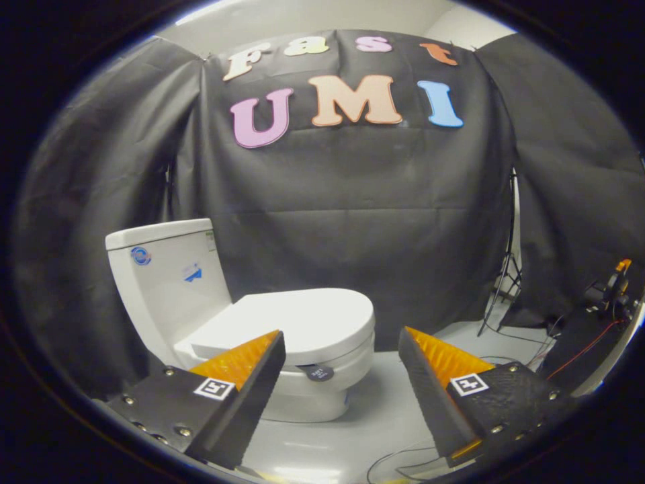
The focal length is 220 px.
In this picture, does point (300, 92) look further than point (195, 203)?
No

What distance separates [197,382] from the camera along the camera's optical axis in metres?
0.06

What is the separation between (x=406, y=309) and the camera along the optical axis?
819 mm

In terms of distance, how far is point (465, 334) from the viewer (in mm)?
791

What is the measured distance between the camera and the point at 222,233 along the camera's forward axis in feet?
2.98

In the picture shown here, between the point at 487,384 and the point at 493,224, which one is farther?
the point at 493,224

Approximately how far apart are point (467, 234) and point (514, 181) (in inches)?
16.73

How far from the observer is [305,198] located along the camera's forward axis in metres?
0.82

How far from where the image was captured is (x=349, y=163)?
771 mm

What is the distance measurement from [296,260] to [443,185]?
657 mm

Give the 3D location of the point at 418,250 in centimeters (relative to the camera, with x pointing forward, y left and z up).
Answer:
(76.5, -35.8, -3.4)

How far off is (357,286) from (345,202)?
37.2 cm

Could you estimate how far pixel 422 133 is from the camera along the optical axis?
701 mm

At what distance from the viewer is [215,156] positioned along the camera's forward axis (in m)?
0.86

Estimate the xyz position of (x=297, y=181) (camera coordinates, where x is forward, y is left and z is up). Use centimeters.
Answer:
(81.7, 10.0, 26.5)

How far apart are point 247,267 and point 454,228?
86.4cm

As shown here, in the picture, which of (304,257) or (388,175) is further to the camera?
(304,257)

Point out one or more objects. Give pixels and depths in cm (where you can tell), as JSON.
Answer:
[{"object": "toilet lid", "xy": [294, 321]}, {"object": "stand", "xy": [508, 269], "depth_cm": 83.0}]
